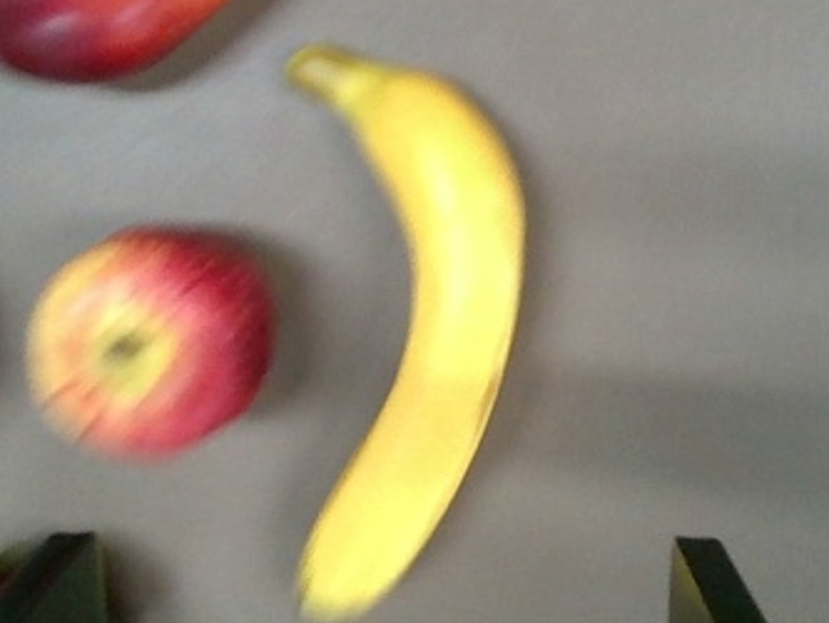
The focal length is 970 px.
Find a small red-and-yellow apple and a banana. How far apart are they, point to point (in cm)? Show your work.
Small red-and-yellow apple: at (153, 325), depth ≈ 28.2 cm
Banana: at (441, 163), depth ≈ 29.9 cm
Difference across the image ≈ 9.7 cm
Depth difference = 29.9 − 28.2 = 1.7 cm
Straight-line distance = √(difference across the image² + depth difference²) = √(9.7² + 1.7²) = 9.8 cm
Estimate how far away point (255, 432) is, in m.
0.349
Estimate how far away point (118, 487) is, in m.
0.354
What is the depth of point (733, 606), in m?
0.127
